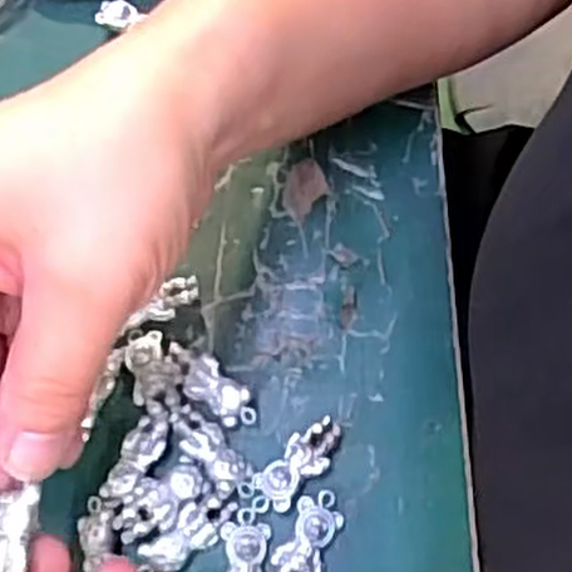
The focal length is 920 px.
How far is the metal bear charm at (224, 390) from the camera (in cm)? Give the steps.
Edges: (187, 365), (256, 418)
Real size ≈ 2.7 cm
Size in the image = sqrt((256 - 187)^2 + (418 - 365)^2) = 87 px
Distance = focal length * real size / size in the image = 920 * 2.7 / 87 = 28.6 cm
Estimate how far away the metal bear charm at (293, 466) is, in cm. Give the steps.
Edges: (337, 423), (255, 509)
Real size ≈ 3.6 cm
Size in the image = sqrt((337 - 255)^2 + (509 - 423)^2) = 119 px
Distance = focal length * real size / size in the image = 920 * 3.6 / 119 = 27.8 cm
